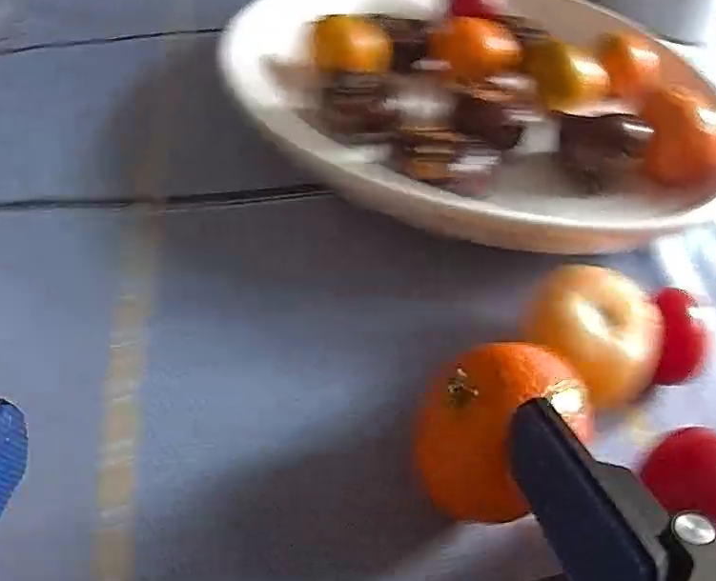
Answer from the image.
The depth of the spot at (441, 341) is 18.8 centimeters.
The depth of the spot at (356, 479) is 15.6 centimeters.
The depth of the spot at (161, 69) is 29.6 centimeters.
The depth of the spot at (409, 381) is 17.7 centimeters.
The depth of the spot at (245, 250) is 20.8 centimeters.
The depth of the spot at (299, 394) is 17.2 centimeters.
